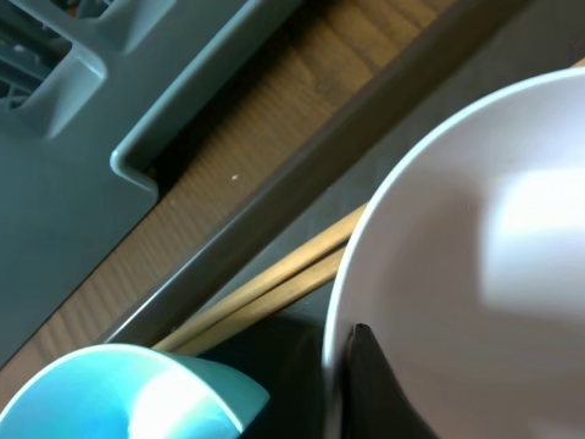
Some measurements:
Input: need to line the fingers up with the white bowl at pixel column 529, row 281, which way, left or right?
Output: Right.
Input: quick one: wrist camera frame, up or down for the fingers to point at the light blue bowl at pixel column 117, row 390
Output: Down.
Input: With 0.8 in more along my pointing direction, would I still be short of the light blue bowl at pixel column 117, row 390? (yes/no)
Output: Yes.
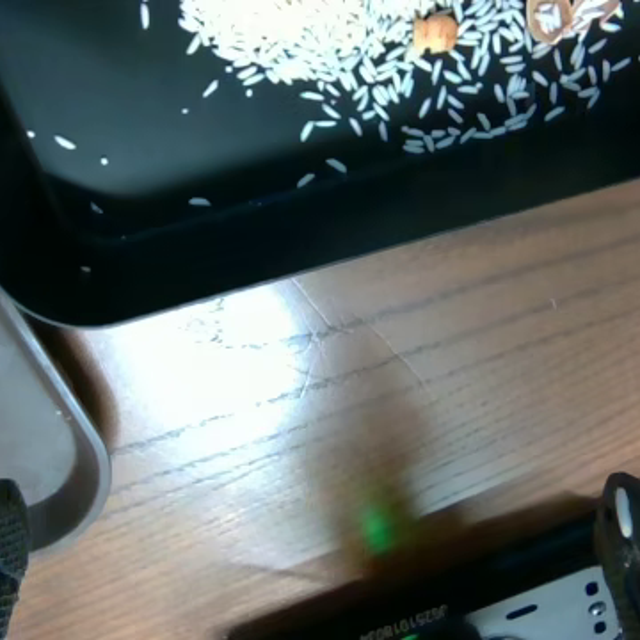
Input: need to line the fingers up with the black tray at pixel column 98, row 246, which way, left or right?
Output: Left.
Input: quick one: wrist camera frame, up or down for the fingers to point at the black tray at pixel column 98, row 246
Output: Up.
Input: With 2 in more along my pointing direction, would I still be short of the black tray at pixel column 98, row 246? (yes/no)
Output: Yes.
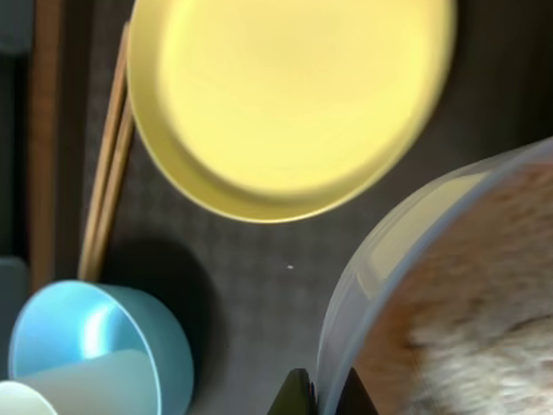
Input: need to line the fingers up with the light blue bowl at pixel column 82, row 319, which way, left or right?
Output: Left.
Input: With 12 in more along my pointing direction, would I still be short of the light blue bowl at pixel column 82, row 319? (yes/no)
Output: No.
